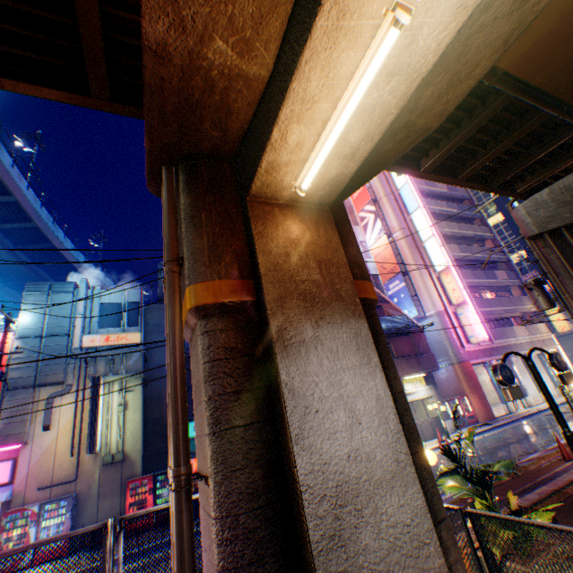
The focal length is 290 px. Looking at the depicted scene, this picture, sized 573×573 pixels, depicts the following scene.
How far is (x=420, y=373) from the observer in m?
20.9

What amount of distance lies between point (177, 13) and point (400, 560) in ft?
19.6

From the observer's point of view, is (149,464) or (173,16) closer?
(173,16)

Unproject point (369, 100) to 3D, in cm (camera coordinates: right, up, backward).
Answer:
(100, 222, -344)

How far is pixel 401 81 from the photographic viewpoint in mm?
3296

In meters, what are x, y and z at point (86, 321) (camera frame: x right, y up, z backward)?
(-11.44, -2.01, -16.63)

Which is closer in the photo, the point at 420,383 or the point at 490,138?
the point at 490,138

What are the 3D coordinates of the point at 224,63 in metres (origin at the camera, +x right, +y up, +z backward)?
(-0.72, 2.59, -3.35)

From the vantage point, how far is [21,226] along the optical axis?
90.7ft

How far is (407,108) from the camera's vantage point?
434 centimetres

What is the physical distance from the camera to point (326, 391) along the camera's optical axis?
353 centimetres

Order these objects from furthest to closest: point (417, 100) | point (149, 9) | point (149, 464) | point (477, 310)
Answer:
point (477, 310)
point (149, 464)
point (417, 100)
point (149, 9)

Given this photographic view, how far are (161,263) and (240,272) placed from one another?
75.2 feet

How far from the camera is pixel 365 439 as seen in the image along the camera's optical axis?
3435mm

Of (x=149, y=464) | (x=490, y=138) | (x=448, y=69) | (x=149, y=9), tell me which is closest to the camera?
(x=149, y=9)

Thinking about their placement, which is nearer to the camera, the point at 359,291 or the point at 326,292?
the point at 326,292

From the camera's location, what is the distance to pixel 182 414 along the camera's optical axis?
3476 mm

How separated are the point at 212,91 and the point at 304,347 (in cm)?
348

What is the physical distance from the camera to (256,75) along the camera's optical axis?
11.6ft

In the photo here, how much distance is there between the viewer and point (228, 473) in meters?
3.13

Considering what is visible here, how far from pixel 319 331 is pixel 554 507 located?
7.71 meters

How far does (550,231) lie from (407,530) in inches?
516

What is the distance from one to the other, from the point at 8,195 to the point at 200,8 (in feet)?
105
